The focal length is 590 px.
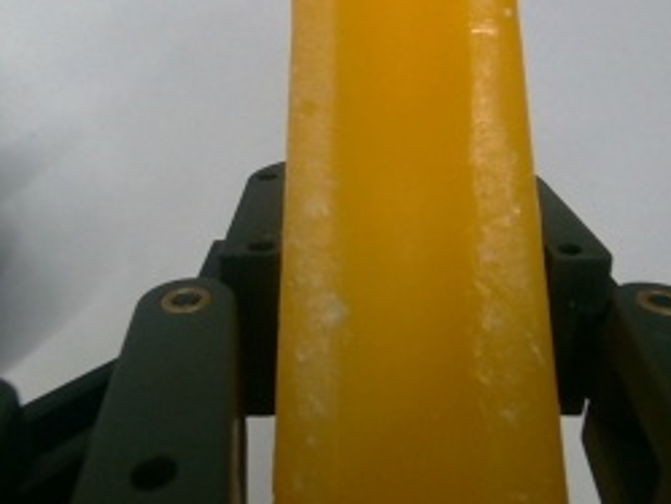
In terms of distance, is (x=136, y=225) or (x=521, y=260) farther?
(x=136, y=225)

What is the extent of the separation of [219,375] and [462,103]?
0.05 meters

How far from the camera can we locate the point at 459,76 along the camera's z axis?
0.08 metres

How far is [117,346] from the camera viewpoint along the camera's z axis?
0.21m

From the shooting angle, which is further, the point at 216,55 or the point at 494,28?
the point at 216,55

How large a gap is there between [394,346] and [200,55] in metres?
0.20

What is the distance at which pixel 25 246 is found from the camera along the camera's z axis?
8.58 inches

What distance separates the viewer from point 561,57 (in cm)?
24.9

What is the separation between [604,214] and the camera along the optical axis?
0.23 m

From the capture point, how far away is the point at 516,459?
68 mm

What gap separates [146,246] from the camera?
0.722ft

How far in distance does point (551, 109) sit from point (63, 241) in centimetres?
20.2

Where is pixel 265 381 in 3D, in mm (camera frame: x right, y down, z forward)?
(-10, 18, 85)

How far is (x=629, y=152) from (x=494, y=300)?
203 millimetres

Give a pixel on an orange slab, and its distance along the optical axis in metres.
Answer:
(408, 235), 0.073 metres

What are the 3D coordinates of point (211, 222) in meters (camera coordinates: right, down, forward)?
(-0.047, -0.011, 0.223)

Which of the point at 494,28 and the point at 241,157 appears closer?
the point at 494,28

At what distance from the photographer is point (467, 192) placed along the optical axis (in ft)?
0.24
